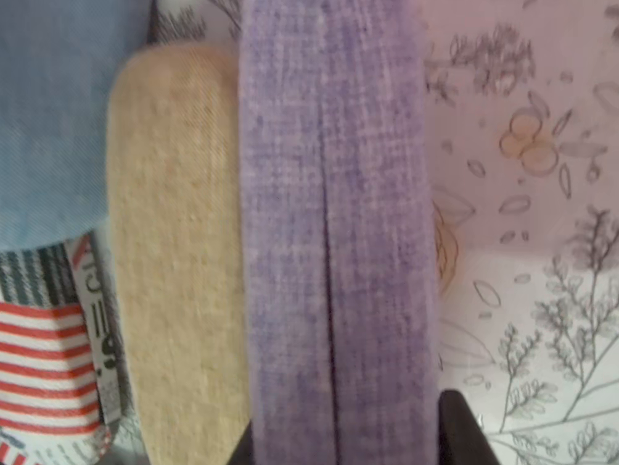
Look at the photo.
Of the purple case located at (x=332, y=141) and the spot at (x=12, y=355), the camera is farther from the spot at (x=12, y=355).
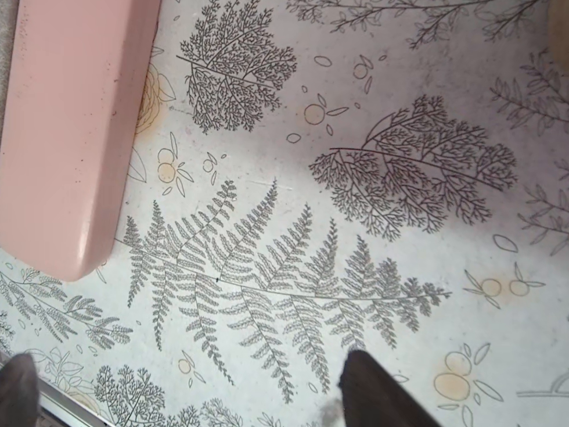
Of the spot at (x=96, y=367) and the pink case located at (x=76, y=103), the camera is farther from the spot at (x=96, y=367).
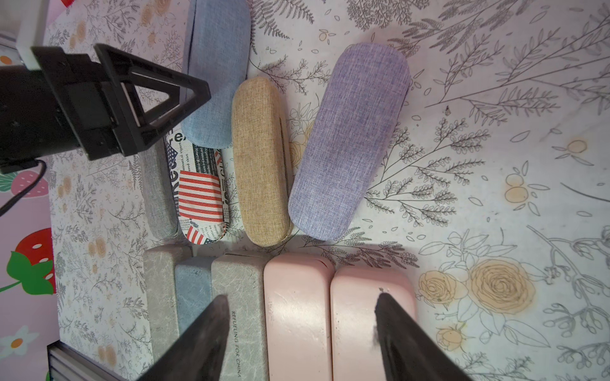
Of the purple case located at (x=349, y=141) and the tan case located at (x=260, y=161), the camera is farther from the tan case.
